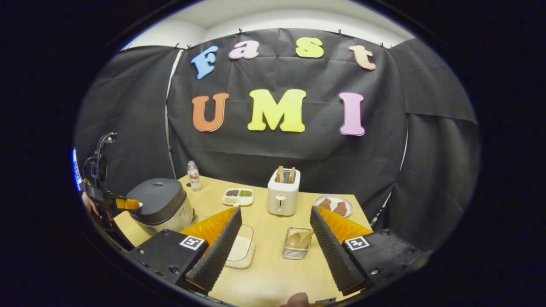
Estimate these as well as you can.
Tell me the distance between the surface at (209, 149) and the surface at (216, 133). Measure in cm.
13.6cm.
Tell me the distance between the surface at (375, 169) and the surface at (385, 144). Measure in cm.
20.7cm.
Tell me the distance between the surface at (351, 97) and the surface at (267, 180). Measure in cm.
82.2cm.
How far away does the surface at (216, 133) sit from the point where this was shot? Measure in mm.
874mm.
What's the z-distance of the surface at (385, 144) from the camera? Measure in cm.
67.5cm.
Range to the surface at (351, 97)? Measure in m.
0.676m.
